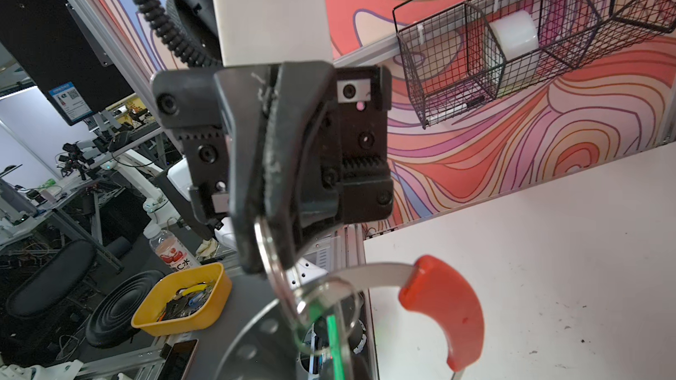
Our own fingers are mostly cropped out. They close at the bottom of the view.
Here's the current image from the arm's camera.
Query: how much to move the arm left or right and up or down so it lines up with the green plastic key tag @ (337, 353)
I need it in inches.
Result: 0.0 in right, 0.8 in up
